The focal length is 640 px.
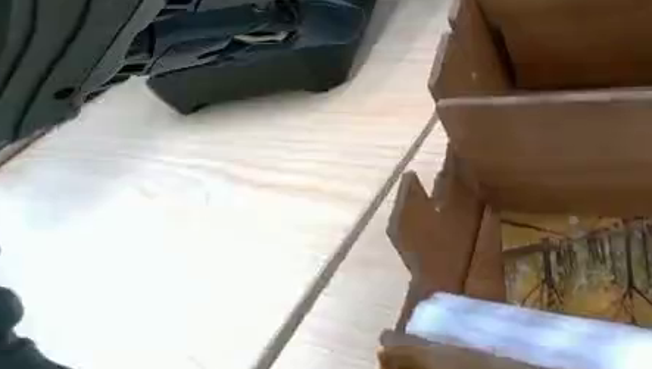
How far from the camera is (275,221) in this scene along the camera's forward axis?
1.227 ft

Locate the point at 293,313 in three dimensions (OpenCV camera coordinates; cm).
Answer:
(-1.5, 6.2, 31.0)

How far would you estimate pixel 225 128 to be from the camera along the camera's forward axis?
0.489 meters

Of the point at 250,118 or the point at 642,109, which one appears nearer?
the point at 642,109

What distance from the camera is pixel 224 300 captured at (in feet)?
1.120

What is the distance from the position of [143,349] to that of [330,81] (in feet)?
0.704

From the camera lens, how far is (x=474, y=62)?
0.220 m

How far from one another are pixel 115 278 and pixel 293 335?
6.05 inches

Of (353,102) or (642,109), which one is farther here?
(353,102)

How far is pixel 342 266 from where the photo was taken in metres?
0.319

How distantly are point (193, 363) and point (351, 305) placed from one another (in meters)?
0.081

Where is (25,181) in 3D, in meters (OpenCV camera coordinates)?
(-0.251, -0.001, 0.590)

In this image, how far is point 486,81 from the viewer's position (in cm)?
22.5

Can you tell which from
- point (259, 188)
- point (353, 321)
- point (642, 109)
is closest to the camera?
point (642, 109)

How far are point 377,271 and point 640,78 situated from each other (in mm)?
149

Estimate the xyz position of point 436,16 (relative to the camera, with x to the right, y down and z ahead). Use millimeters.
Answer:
(83, -125, 477)

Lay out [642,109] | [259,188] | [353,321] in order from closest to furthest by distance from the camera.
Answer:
1. [642,109]
2. [353,321]
3. [259,188]

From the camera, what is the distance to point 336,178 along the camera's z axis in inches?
14.86

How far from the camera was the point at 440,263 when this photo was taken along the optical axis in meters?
0.203

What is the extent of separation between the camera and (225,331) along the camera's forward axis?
32.2 centimetres

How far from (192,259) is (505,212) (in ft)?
0.706

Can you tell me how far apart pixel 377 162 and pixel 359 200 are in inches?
1.19
